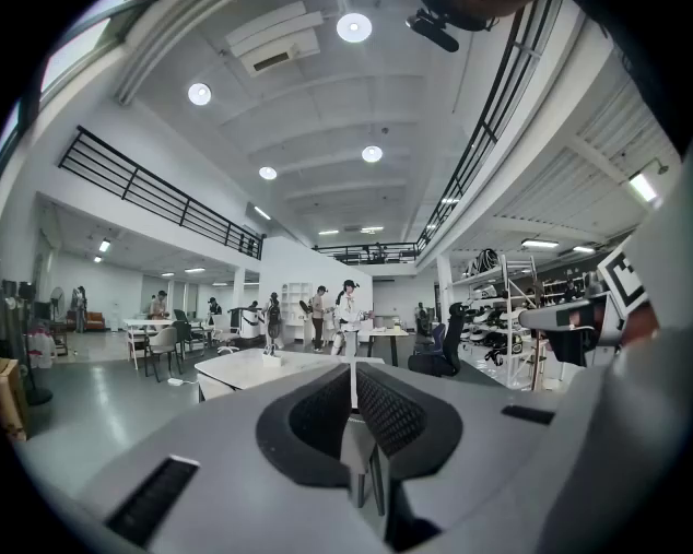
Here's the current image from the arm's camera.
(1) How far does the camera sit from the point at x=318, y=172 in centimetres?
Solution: Estimated at 522 cm.
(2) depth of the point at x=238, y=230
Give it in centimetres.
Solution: 486 cm from the camera.
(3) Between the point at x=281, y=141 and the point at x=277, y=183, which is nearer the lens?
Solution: The point at x=281, y=141 is nearer.
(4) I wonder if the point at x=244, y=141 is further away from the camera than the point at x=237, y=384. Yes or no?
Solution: yes
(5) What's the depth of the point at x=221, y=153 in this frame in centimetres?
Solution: Roughly 347 cm from the viewpoint.
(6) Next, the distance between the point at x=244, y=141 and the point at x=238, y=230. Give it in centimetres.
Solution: Best guess: 285 cm.
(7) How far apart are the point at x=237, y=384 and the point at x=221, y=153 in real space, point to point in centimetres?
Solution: About 595 cm apart.
